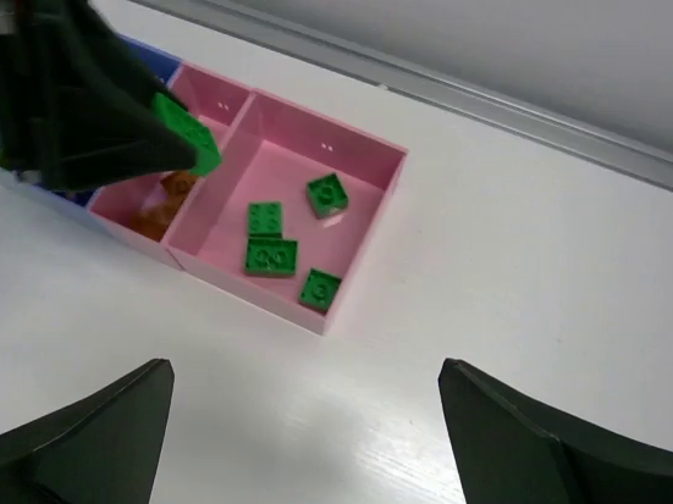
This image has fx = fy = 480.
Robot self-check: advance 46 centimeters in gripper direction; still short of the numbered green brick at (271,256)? No.
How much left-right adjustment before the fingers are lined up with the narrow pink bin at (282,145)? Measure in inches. 1.0 inches to the left.
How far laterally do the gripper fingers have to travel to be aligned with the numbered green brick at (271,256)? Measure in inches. 1.3 inches to the left.
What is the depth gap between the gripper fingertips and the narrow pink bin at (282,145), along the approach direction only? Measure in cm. 35.4 centimeters.
